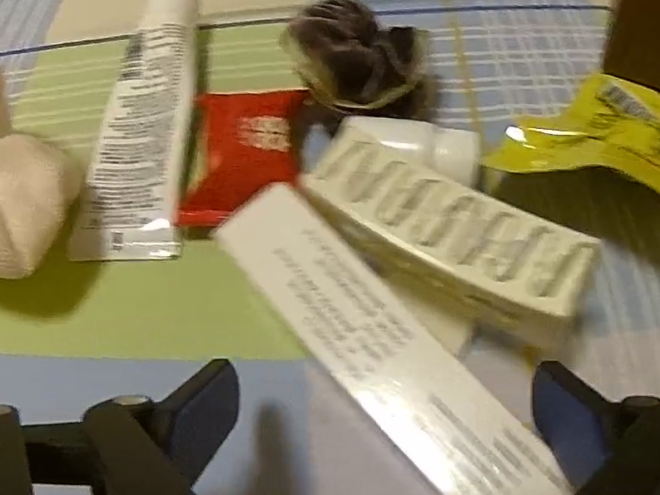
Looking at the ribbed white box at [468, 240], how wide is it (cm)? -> 3.0 centimetres
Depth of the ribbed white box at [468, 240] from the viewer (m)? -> 0.168 metres
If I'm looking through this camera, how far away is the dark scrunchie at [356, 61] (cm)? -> 21.9 centimetres
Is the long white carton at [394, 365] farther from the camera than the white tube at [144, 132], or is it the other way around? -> the white tube
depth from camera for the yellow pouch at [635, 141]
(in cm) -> 20.8 centimetres
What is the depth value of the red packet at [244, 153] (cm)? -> 21.9 centimetres
